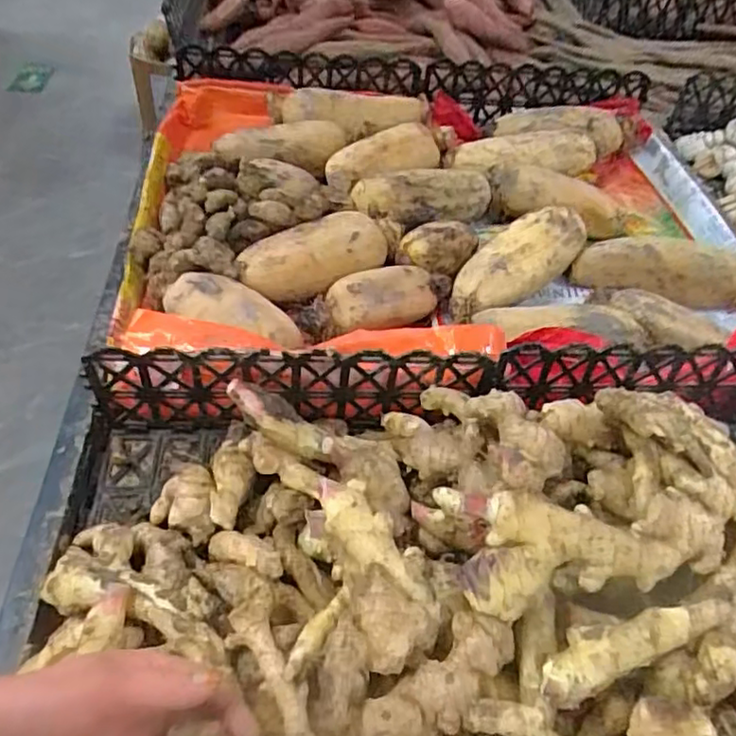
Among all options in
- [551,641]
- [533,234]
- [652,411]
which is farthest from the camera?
[533,234]

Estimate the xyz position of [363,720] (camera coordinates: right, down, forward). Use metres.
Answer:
(-0.003, 0.218, 0.393)

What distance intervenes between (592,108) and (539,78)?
0.105m

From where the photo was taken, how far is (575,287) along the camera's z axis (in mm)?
842

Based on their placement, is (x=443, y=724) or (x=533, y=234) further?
(x=533, y=234)

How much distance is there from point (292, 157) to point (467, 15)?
0.872m

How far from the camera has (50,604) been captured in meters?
0.471

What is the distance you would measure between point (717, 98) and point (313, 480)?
3.635 feet

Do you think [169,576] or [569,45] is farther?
[569,45]

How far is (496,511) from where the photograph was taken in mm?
470

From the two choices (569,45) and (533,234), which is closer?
(533,234)

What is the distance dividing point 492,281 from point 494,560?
386 mm

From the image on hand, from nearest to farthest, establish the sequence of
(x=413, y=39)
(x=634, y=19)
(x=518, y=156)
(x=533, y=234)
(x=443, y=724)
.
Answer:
(x=443, y=724), (x=533, y=234), (x=518, y=156), (x=413, y=39), (x=634, y=19)

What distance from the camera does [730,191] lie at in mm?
1027

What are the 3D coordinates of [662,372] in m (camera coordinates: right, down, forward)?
(0.300, 0.004, 0.648)

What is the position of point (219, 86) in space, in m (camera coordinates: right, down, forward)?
(-0.233, -0.439, 1.002)

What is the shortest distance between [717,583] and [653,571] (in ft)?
0.181

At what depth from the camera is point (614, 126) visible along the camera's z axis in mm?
1078

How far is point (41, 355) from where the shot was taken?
189.7cm

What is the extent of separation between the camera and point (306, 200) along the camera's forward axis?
0.774 metres

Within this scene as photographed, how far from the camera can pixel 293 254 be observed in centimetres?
73.9

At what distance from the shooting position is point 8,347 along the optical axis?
1930mm

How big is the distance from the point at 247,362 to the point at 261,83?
616 millimetres
